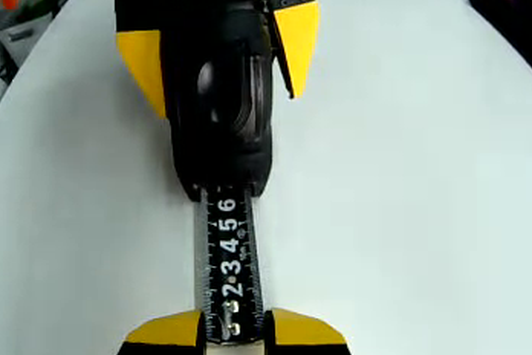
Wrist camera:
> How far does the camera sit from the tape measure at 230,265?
126 mm
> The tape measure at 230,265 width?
23 mm
